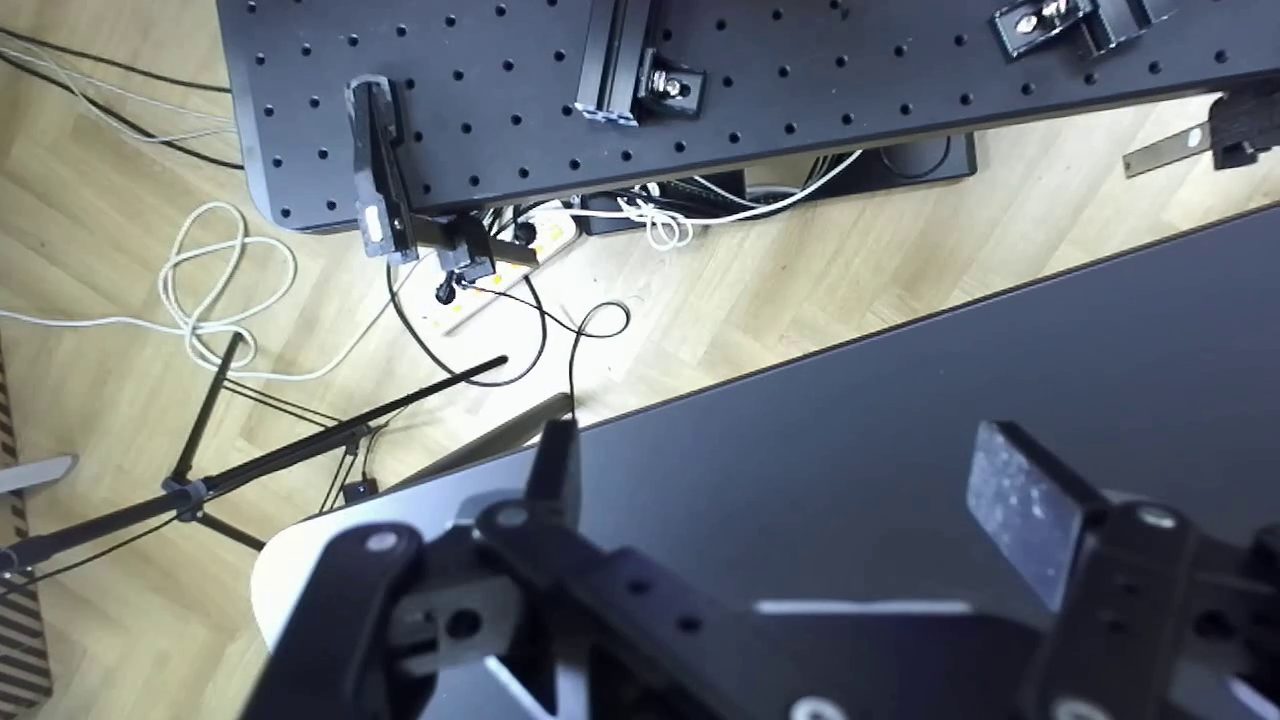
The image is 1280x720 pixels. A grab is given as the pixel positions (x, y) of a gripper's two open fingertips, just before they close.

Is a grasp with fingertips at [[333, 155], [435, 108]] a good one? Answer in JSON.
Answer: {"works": true}

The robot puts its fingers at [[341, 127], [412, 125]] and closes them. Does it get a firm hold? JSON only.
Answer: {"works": true}

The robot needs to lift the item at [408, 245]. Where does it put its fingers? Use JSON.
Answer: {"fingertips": [[338, 180], [434, 163]]}

